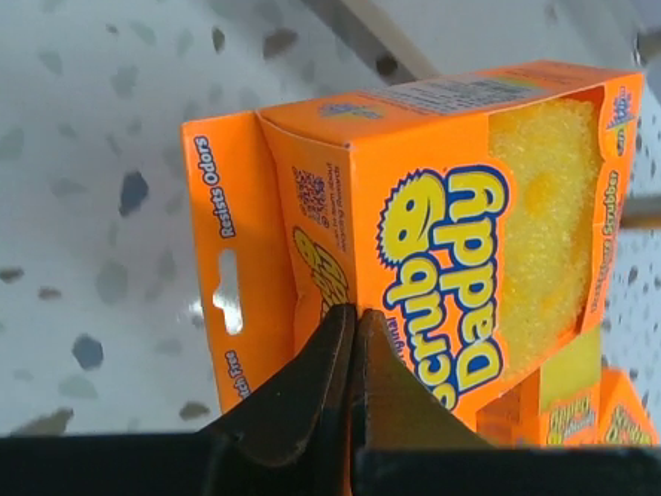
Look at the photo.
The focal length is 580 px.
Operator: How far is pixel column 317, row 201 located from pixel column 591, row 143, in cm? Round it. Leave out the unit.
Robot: 10
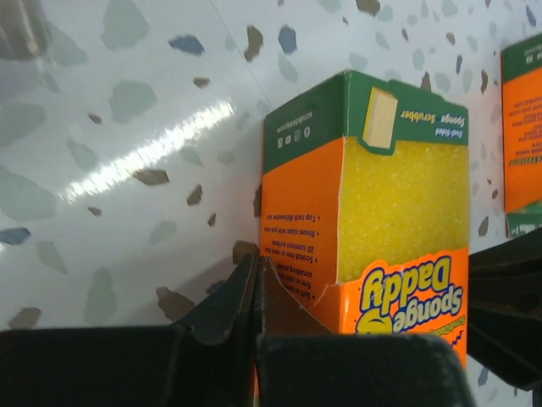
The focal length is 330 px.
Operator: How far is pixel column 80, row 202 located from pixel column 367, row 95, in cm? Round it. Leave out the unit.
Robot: 12
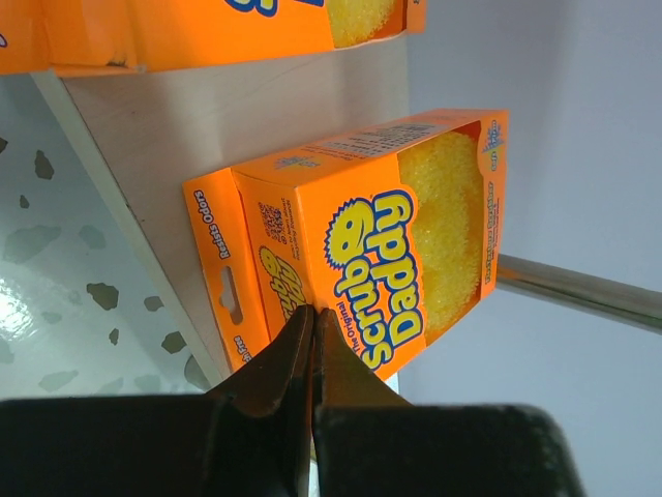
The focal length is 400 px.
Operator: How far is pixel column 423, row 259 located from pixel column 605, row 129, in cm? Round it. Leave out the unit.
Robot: 22
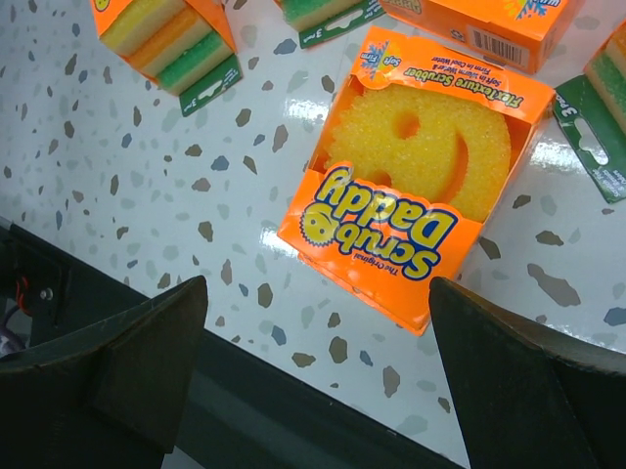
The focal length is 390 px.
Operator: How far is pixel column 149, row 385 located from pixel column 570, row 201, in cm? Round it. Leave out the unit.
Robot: 21
